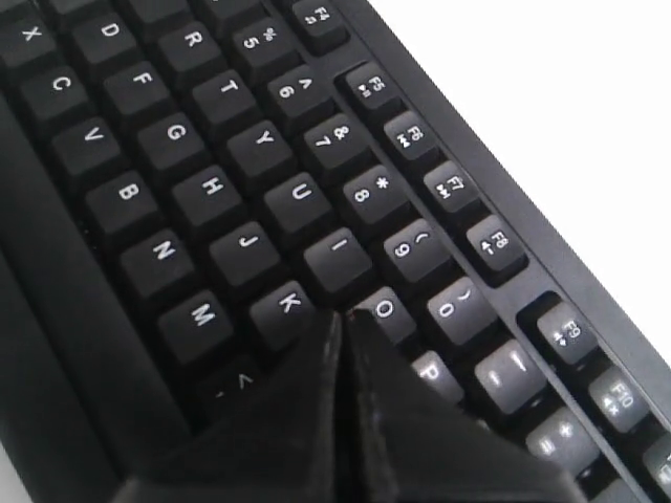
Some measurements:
Aligning the TCP with the keyboard at <210, 189> requires a shift to the left.
The forward offset of the keyboard at <210, 189> from the gripper's fingertips along the tool axis is 1.2 inches.
